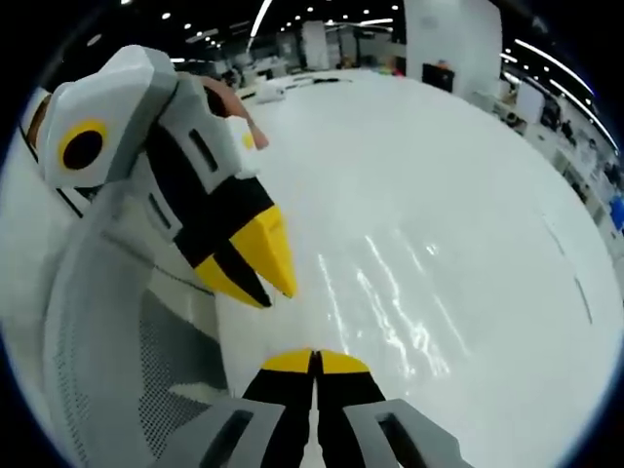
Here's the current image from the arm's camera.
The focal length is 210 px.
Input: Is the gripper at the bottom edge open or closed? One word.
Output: Closed
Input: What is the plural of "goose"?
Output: Geese
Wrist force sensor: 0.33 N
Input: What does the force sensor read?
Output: 0.33 N
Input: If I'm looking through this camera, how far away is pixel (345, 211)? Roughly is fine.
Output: 0.25 m.
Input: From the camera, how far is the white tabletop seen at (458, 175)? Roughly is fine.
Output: 0.28 m.
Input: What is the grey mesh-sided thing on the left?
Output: It looks like a mesh basket or bin.
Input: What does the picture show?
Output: A fisheye view over a glossy white table in a large indoor workspace, with a gripper with yellow-tipped fingers at the bottom and another similar one at the left beside a grey mesh container.
